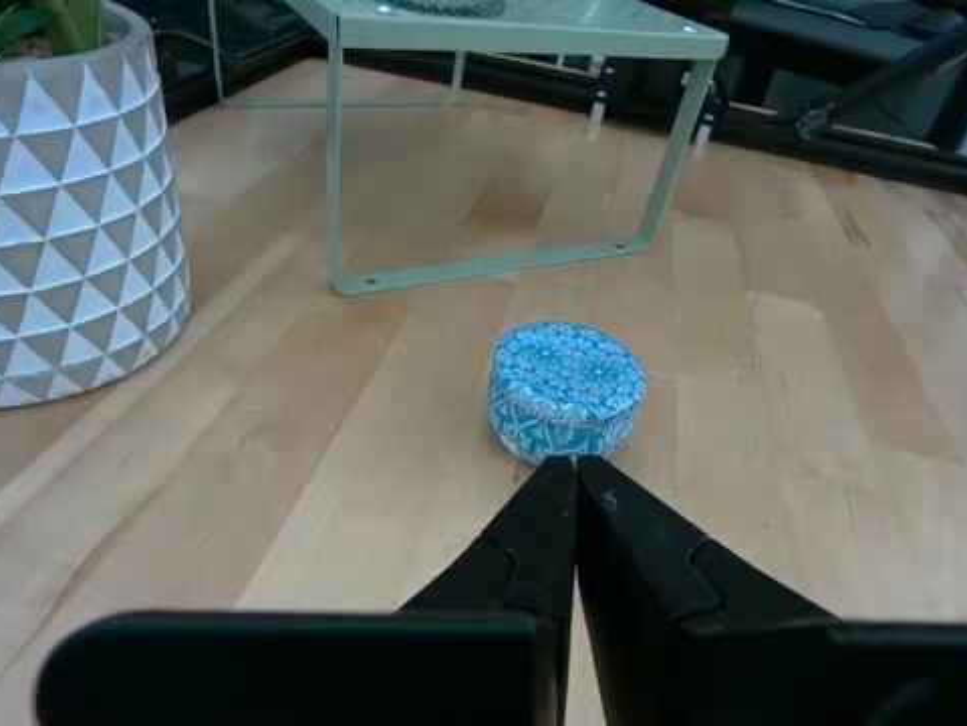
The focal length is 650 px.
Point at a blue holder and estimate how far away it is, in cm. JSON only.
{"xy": [569, 376], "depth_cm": 25.7}
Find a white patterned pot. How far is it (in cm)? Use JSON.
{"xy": [27, 273], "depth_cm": 22.1}
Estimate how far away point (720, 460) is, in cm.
28.8
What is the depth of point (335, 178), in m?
0.31
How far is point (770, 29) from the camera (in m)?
0.93
